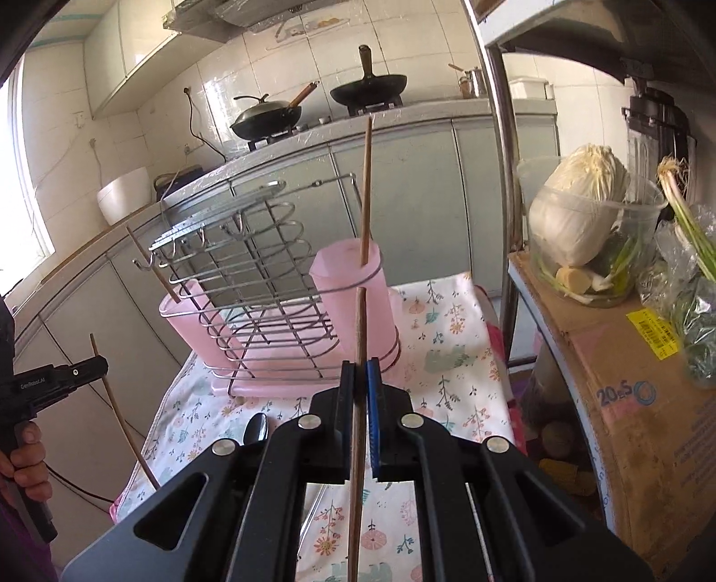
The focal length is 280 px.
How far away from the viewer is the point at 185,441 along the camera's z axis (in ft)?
0.985

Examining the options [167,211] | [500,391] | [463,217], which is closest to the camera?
[500,391]

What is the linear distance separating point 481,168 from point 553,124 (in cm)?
33.5

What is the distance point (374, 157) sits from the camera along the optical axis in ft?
2.674

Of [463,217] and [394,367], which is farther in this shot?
[463,217]

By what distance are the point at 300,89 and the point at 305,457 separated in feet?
5.126

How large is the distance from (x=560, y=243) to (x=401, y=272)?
2.581ft

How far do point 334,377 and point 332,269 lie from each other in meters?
0.136

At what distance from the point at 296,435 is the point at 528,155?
100.5 centimetres

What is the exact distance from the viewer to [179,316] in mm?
273

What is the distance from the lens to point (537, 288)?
1.107 ft

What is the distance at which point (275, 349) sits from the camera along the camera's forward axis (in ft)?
1.197

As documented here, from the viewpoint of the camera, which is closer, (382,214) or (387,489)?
(387,489)

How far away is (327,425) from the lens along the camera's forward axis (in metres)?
0.080

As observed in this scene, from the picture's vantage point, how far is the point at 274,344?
1.200ft

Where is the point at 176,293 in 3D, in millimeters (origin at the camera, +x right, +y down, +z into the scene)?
(-229, 3, 299)

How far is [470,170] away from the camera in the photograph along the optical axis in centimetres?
79.2

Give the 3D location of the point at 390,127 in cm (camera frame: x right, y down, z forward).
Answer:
(10.0, -50.6, 74.9)

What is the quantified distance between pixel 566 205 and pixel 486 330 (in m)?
0.187

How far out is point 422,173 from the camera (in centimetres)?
82.5

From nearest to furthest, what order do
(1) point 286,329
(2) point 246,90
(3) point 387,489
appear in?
1. (3) point 387,489
2. (1) point 286,329
3. (2) point 246,90

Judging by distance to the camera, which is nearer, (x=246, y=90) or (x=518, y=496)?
(x=518, y=496)

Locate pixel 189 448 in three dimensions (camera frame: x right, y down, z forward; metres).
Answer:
(-0.237, 0.219, 0.291)
